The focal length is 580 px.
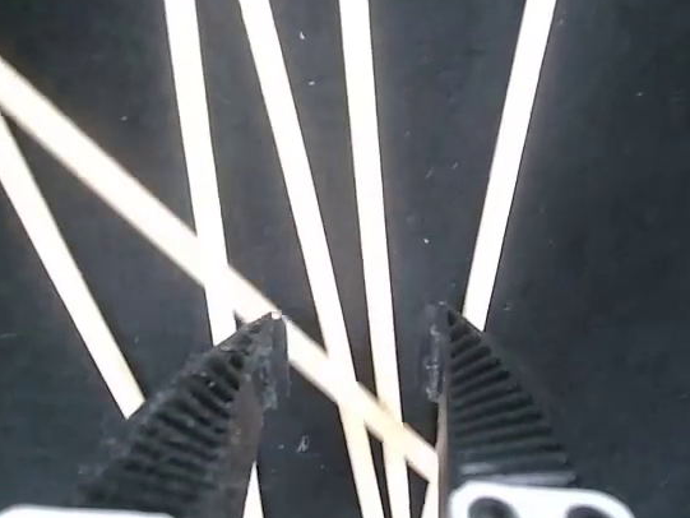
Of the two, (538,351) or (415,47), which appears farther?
(538,351)

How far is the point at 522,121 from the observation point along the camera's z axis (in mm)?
132

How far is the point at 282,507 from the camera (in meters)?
0.160

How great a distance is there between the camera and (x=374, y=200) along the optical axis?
0.437 ft

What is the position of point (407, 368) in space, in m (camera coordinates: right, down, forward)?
(0.016, 0.028, 0.150)

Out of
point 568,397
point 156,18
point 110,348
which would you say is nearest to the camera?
point 156,18

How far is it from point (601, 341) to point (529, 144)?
0.059 m

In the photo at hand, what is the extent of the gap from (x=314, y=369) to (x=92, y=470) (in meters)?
0.067

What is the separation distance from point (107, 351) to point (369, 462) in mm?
74

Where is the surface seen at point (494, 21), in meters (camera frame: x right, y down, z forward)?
(0.032, -0.051, 0.123)

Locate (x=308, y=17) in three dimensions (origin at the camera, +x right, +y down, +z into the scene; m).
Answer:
(-0.008, -0.049, 0.118)

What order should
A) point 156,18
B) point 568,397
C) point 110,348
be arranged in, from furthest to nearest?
point 568,397, point 110,348, point 156,18

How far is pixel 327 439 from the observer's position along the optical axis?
0.506 feet

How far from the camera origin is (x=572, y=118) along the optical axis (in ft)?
0.438

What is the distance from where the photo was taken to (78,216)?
0.125 m

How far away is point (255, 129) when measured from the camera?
0.406 feet

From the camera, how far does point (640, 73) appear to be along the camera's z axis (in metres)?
0.132

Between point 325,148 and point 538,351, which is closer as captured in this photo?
point 325,148

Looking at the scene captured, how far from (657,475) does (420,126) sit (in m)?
0.130

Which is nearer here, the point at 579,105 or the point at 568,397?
the point at 579,105

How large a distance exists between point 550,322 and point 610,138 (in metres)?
0.048

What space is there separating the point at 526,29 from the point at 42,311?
12.4 centimetres

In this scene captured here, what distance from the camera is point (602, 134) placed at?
0.446 ft
